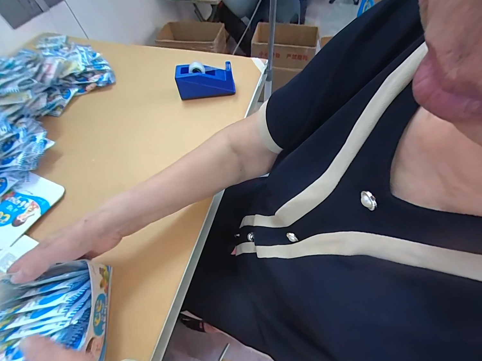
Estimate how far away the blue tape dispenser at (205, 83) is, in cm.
57.4
